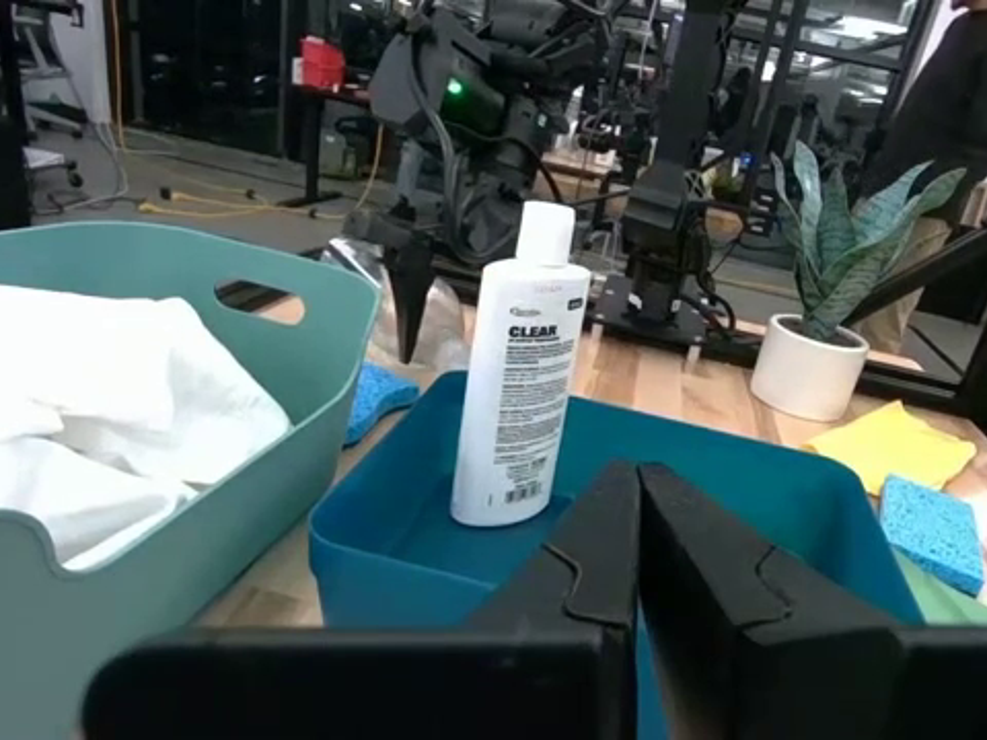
Q: In the picture, would the blue sponge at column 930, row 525 be moved right or left to get to the white cloth at column 93, row 408?
A: Left
Q: Which way across the photo must the white cloth at column 93, row 408 be dragged so that it reaches the white bottle? Answer right or left.
A: Right
Q: Is the 0.13 m opening of the gripper too small for the white bottle?
A: No
Q: The blue sponge is the goal; which way does the white cloth at column 93, row 408 move relative to the camera: farther or closer?
A: Farther
Q: Say whether the blue sponge appears up or down from the white cloth at column 93, row 408 in the image.
A: Down
Q: From the blue sponge, which vertical direction in the image leads to the white bottle? Say up or down.
A: Up
